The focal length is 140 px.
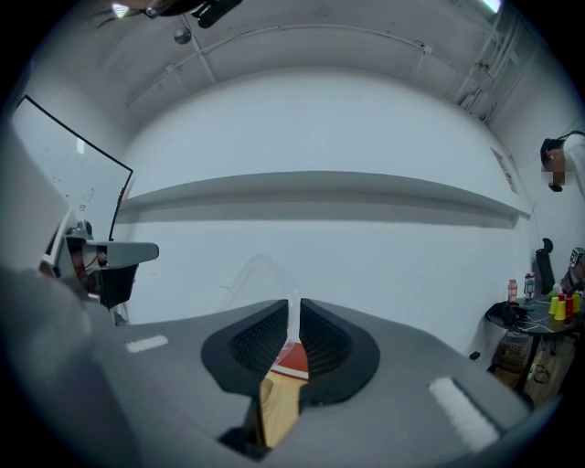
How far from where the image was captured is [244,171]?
53.4cm

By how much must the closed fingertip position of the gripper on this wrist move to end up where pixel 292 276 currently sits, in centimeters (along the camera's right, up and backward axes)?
(0.4, -13.5, -45.7)

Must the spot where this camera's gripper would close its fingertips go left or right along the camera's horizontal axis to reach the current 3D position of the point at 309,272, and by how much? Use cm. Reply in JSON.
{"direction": "right", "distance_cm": 7.2}

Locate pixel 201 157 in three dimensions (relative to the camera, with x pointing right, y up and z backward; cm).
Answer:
(-49.2, 39.6, -60.5)

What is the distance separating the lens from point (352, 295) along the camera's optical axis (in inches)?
20.35

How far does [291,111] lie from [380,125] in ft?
1.63

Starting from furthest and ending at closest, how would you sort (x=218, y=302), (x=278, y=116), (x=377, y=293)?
1. (x=278, y=116)
2. (x=218, y=302)
3. (x=377, y=293)

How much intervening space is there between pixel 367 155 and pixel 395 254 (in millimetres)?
452

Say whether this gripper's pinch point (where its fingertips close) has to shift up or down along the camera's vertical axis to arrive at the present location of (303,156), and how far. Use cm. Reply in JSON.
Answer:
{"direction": "up", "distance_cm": 36.2}

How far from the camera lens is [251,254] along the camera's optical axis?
0.60 metres

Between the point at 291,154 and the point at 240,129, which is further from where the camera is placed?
the point at 240,129

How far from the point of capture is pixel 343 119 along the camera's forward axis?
22.81 inches

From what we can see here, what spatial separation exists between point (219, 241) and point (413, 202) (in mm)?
1024

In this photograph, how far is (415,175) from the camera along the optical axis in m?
0.46

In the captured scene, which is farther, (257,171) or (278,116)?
(278,116)

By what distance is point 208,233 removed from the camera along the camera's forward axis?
2.137 feet

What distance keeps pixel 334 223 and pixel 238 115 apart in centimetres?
87.7

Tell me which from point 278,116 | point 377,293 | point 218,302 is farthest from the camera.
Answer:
point 278,116

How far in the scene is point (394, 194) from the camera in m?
0.60

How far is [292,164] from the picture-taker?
51.8cm

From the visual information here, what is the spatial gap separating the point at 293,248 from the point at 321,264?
136 millimetres

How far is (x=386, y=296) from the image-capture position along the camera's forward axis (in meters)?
0.50

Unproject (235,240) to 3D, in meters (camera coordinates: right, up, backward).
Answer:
(-0.278, -0.043, -0.627)

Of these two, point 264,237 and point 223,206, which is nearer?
point 264,237

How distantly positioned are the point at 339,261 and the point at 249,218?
460mm

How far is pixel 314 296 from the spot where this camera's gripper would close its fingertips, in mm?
485

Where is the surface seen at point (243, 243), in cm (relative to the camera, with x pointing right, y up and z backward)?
(-23.4, -5.5, -62.1)
